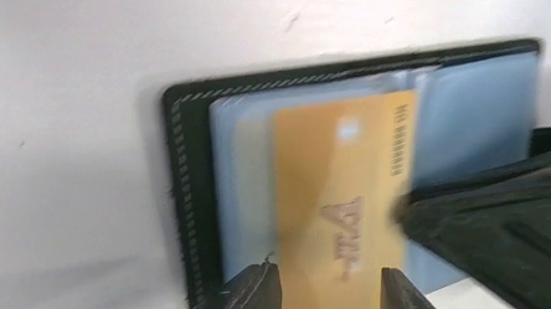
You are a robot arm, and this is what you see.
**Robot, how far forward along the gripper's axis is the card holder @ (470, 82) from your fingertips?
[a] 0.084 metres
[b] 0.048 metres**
a

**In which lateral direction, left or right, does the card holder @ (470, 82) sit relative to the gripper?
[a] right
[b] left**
a

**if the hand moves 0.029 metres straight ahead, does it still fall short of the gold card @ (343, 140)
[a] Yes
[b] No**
a

